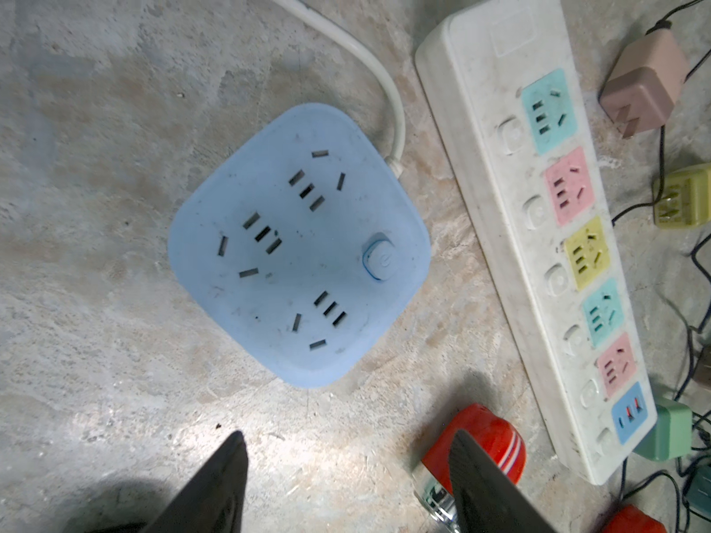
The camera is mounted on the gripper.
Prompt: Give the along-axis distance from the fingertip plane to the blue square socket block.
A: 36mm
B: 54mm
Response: B

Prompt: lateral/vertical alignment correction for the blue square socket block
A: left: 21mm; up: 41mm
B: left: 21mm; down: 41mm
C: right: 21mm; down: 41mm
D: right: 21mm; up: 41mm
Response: A

